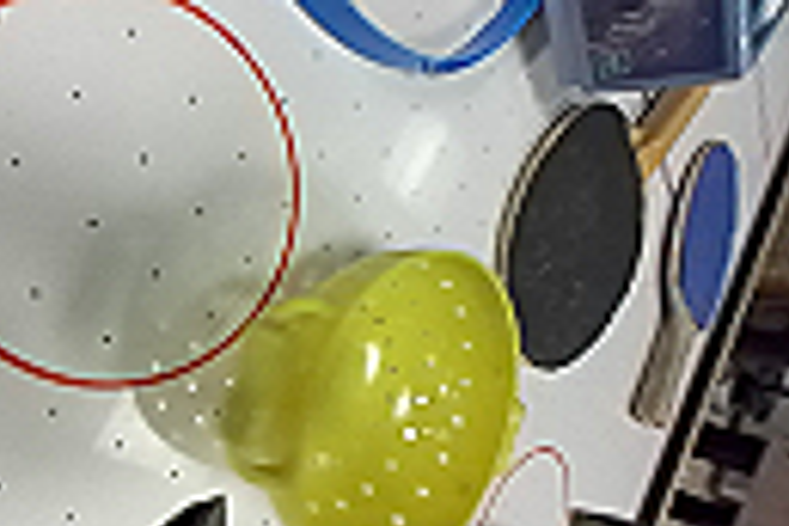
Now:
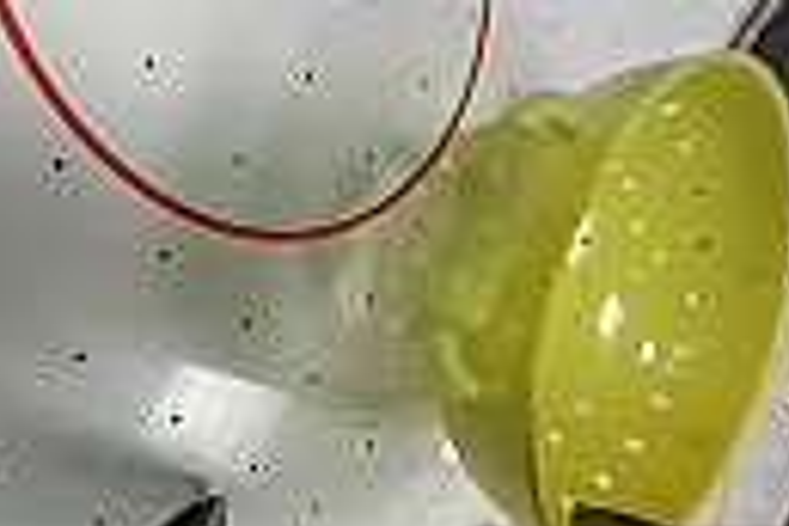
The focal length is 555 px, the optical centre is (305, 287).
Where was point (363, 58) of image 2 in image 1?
[197, 253]
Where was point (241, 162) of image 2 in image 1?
[108, 340]
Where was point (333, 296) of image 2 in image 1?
[186, 414]
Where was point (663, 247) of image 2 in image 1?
[448, 348]
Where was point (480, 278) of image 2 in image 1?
[271, 413]
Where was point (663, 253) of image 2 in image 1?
[449, 352]
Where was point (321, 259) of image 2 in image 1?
[174, 391]
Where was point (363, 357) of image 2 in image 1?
[215, 452]
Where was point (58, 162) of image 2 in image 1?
out of view
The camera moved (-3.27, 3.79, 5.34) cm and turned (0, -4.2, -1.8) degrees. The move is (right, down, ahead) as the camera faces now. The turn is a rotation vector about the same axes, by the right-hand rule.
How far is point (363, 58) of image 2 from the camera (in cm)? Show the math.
In image 1: (197, 253)
Lens distortion: small
With the camera's turn undone = (197, 253) rotated by (0, 4.2, 1.8) degrees = (240, 251)
Shift in y = 251 - 58 = 193 px
Pixels from centre = 251 - 287 = -36 px
Depth = (focal length · move down - pixels from centre · move ahead) / shift = (555 · 3.79 - (-36) · 5.34) / 193 = (2103.45 - (-192.24)) / 193 = 2295.69 / 193 = 11.9 cm
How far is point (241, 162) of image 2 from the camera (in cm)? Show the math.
In image 1: (108, 340)
Lens distortion: small
With the camera's turn undone = (108, 340) rotated by (0, 4.2, 1.8) degrees = (151, 333)
Shift in y = 333 - 162 = 171 px
Pixels from centre = 333 - 287 = 46 px
Depth = (focal length · move down - pixels from centre · move ahead) / shift = (555 · 3.79 - 46 · 5.34) / 171 = (2103.45 - 245.64) / 171 = 1857.81 / 171 = 10.9 cm
